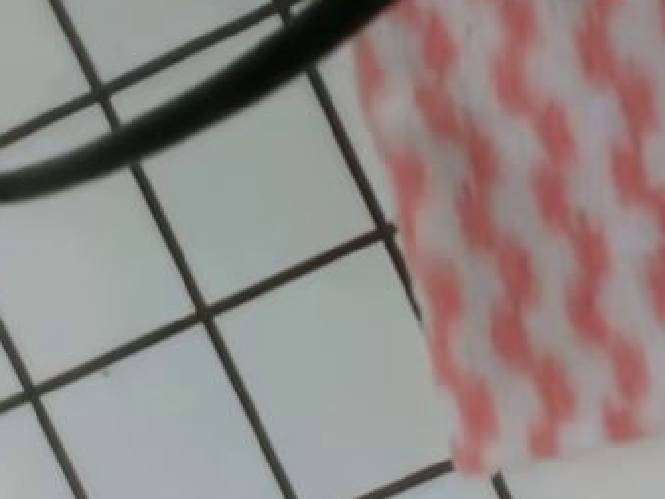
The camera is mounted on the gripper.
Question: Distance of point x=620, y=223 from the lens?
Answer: Roughly 0.235m.

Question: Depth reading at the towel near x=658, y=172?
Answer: The depth is 0.234m.

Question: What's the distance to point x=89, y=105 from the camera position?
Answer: Roughly 0.243m.

